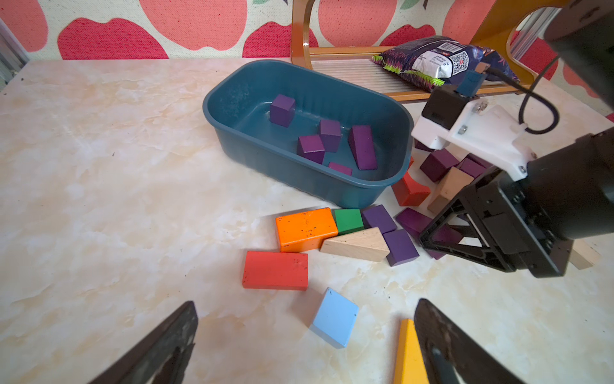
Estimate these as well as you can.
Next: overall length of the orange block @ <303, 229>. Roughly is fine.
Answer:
6 centimetres
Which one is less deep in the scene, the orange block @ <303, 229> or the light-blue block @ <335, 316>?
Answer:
the light-blue block
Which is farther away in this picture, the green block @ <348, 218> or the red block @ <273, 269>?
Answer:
the green block
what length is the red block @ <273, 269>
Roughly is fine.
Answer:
6 centimetres
